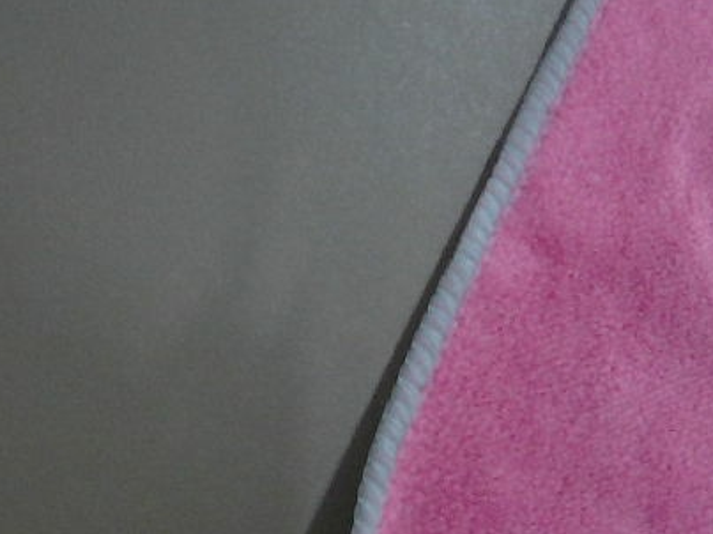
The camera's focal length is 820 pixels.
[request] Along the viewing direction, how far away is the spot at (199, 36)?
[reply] 16 centimetres
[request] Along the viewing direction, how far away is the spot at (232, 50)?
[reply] 16 centimetres
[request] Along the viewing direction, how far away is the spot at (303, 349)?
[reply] 17 centimetres
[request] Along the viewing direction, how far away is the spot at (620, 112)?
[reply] 20 centimetres
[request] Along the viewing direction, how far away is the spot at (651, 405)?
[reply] 20 centimetres
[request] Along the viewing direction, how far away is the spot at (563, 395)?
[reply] 19 centimetres
